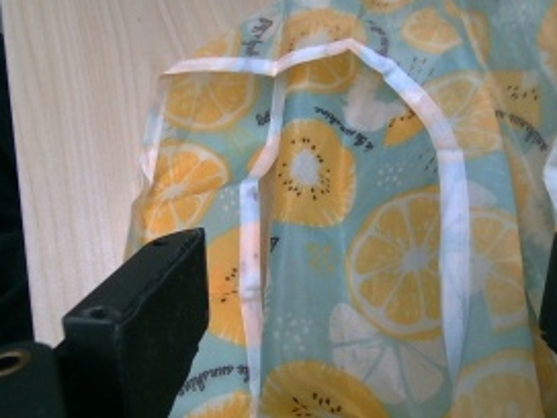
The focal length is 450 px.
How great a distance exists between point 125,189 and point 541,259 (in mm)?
170

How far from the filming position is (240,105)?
20.5 centimetres

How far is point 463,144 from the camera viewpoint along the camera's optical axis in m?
0.15

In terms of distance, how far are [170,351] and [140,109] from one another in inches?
6.49

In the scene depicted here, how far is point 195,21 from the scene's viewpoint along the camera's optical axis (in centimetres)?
24.6

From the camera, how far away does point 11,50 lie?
249 mm

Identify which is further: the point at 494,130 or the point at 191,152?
the point at 191,152

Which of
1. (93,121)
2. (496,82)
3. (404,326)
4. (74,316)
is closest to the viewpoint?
(74,316)

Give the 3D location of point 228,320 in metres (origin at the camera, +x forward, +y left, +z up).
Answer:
(0.169, 0.018, -0.042)

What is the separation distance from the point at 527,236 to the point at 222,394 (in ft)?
0.41

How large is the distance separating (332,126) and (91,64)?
0.14 metres

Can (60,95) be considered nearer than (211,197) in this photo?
No

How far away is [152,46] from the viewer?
0.789ft

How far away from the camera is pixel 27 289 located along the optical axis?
10.31 inches

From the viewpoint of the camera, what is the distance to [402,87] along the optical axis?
17.1 cm

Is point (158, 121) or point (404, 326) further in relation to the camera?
point (158, 121)

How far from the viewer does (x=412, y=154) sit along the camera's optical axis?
0.529 ft

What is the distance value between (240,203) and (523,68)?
0.411 ft

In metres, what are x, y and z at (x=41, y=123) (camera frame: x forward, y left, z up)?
(0.224, 0.110, 0.040)

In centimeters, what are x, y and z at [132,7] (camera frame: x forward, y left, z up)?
(25.6, 7.9, 11.0)

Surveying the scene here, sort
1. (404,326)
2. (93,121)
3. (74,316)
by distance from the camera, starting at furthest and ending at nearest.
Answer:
(93,121) → (404,326) → (74,316)

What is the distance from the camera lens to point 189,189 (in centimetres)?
19.6

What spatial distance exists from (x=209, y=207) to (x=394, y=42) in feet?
0.34
